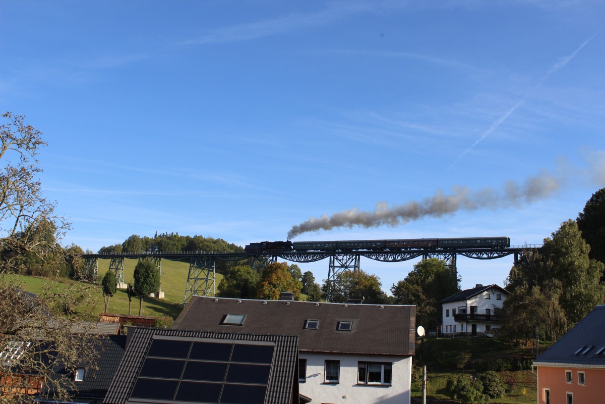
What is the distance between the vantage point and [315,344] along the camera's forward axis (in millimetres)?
27016

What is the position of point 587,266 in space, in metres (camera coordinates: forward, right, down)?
(45.25, 23.46, 5.34)

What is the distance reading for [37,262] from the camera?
1450 cm

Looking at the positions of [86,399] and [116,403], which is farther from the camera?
[86,399]

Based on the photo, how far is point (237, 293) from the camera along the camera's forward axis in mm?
77625

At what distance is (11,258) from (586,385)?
2485 cm

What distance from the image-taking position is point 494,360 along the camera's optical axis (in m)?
41.1

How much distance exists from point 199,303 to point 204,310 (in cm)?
100

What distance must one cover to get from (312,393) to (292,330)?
3.84 meters

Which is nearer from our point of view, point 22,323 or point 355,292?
point 22,323

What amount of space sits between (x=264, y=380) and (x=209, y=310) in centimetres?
1758

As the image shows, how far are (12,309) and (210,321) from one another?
17993 millimetres

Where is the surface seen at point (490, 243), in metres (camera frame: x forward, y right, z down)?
(67.50, 23.16, 5.05)

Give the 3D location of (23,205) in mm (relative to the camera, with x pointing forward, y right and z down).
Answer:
(12945, -6581, 89)

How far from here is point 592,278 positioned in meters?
45.1

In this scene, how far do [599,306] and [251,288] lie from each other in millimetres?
50991

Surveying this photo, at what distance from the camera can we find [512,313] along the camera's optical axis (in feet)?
141

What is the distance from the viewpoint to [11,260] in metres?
13.0

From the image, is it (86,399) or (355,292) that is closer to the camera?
(86,399)

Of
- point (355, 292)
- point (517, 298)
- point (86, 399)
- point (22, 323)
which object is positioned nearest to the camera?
point (22, 323)

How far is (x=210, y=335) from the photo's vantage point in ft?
50.9

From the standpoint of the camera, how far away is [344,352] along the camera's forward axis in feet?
85.7

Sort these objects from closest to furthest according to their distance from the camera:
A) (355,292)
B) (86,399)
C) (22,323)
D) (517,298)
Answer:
(22,323)
(86,399)
(517,298)
(355,292)
